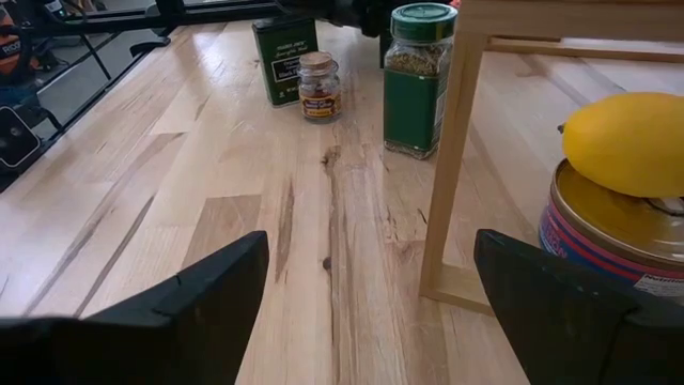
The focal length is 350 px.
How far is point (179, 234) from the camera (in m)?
0.24
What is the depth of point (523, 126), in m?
0.31
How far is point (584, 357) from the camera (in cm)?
6.5
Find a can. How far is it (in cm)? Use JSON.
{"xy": [613, 231], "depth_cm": 16.5}
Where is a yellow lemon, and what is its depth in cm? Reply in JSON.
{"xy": [623, 134], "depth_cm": 16.3}
